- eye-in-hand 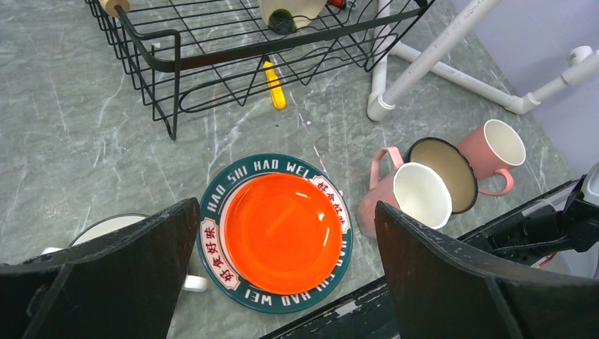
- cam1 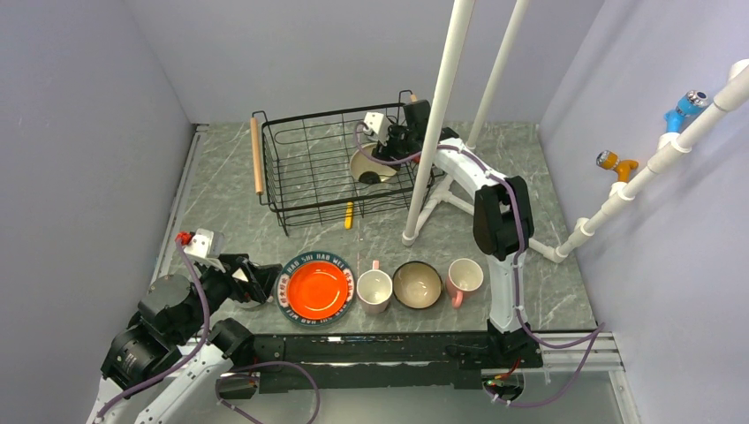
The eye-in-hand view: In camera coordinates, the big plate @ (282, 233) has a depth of 39 cm.
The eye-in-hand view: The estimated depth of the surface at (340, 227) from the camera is 40 cm.
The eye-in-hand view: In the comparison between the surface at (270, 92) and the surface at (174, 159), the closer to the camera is the surface at (174, 159).
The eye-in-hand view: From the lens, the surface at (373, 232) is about 41 cm away.
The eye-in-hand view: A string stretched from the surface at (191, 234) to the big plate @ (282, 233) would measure 26 cm.
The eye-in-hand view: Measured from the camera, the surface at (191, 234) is 14 cm away.
